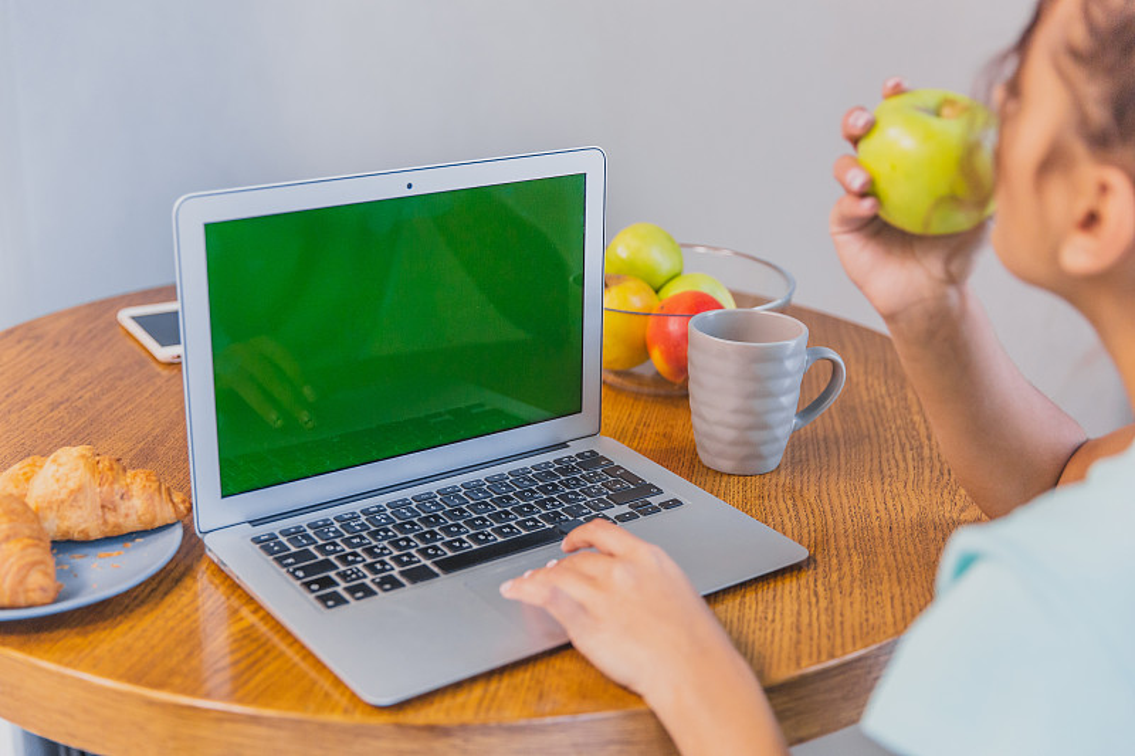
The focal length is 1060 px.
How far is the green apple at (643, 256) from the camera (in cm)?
129.8
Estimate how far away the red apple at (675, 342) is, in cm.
116.9
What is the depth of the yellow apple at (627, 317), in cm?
120.4
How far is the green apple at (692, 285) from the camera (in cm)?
127.5
